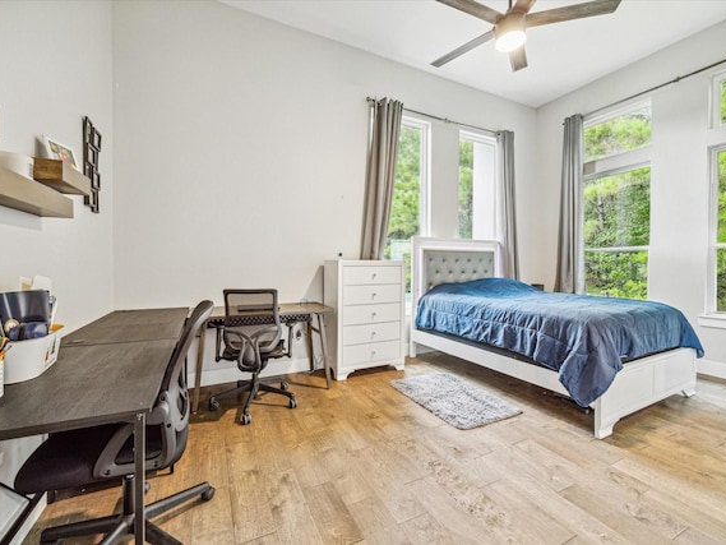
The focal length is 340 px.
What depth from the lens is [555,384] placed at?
2291 millimetres

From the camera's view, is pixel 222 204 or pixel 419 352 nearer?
pixel 222 204

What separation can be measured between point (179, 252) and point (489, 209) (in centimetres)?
371

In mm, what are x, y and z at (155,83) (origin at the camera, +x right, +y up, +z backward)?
(-1629, 1481, -2673)

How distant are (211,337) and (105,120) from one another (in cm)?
177

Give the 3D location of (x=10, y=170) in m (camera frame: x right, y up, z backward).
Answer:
(-1.19, 0.34, -1.15)

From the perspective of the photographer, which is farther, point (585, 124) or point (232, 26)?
point (585, 124)

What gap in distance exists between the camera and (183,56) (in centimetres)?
276

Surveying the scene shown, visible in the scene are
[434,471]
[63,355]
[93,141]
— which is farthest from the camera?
[93,141]

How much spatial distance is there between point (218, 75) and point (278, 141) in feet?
2.25

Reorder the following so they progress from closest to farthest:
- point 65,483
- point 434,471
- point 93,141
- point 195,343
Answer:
point 65,483 < point 434,471 < point 93,141 < point 195,343

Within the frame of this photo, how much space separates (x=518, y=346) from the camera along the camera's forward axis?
99.6 inches

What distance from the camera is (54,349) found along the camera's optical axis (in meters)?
1.21

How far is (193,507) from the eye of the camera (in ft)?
4.85

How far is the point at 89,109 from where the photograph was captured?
214 centimetres

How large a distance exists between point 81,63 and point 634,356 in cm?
388

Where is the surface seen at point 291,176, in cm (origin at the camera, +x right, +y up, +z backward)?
(-67, 90, -320)

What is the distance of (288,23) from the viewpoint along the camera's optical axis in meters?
3.13

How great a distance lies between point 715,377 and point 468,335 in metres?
2.35

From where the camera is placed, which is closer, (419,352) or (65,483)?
(65,483)

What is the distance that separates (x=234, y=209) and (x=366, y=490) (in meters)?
2.37

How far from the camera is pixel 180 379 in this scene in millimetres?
1373

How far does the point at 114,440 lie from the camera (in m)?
1.06
